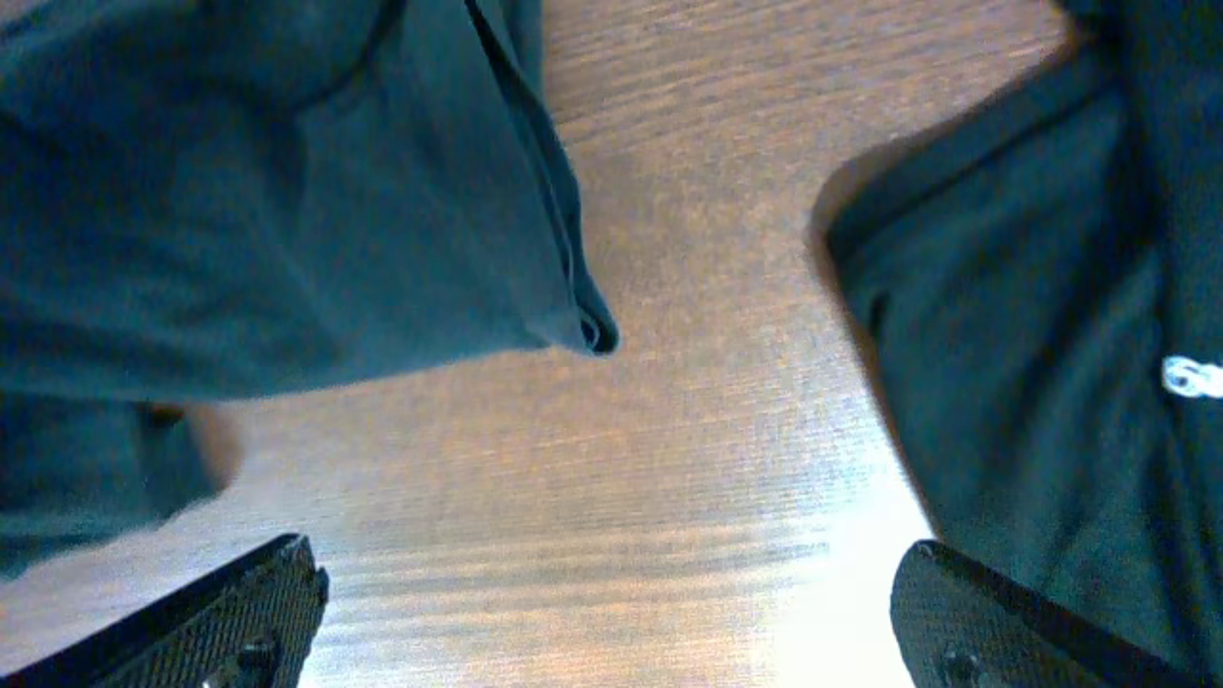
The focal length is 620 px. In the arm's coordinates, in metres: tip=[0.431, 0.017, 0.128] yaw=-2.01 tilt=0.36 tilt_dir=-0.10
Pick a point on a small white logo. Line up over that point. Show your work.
Small white logo: pixel (1191, 379)
Going straight down, the gripper lands at: (653, 404)
Offset right in the image ≈ 0.166 m
Offset up in the image ≈ 0.015 m
Image right, in the arm's axes = (cos(yaw), sin(yaw)) = (cos(-2.01), sin(-2.01)) = (-0.425, -0.905)
Image up, in the arm's axes = (-sin(yaw), cos(yaw)) = (0.905, -0.425)
Move = offset right · image right + offset up · image up = 0.166 · (-0.425, -0.905) + 0.015 · (0.905, -0.425) = (-0.057, -0.157) m
New position = tip + move = (0.431, 0.017) + (-0.057, -0.157) = (0.374, -0.140) m
Length of the move = √((-0.057)² + (-0.157)²) = 0.167 m
Lined up before moving (within 0.02 m)? 0.167 ≥ 0.02, so no
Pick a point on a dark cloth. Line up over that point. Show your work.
Dark cloth: pixel (291, 213)
Going straight down, the gripper lands at: (653, 404)
Offset right in the image ≈ -0.126 m
Offset up in the image ≈ 0.069 m
Image right, in the arm's axes = (cos(yaw), sin(yaw)) = (cos(-2.01), sin(-2.01)) = (-0.425, -0.905)
Image up, in the arm's axes = (-sin(yaw), cos(yaw)) = (0.905, -0.425)
Move = offset right · image right + offset up · image up = -0.126 · (-0.425, -0.905) + 0.069 · (0.905, -0.425) = (0.116, 0.085) m
New position = tip + move = (0.431, 0.017) + (0.116, 0.085) = (0.547, 0.102) m
Length of the move = √(0.116² + 0.085²) = 0.144 m
Lined up before moving (within 0.02 m)? 0.144 ≥ 0.02, so no
